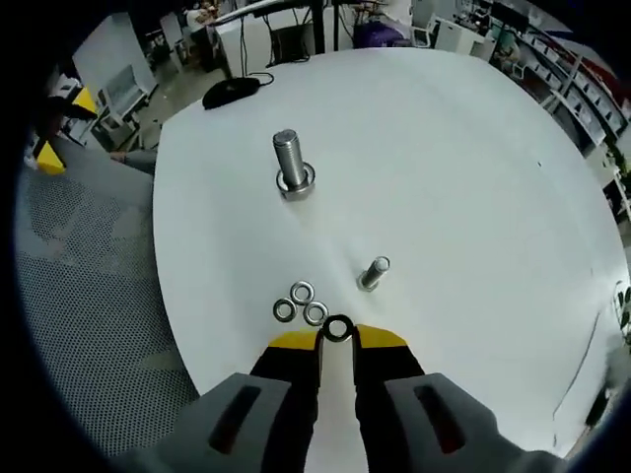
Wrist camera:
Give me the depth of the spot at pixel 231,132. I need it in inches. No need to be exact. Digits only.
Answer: 10
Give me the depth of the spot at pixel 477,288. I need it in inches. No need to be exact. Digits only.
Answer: 6
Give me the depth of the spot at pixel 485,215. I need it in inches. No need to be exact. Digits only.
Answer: 7
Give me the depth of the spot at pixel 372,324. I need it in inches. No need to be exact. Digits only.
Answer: 6
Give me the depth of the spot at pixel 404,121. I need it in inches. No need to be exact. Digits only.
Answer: 9
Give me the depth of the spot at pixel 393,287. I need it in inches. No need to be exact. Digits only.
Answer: 6
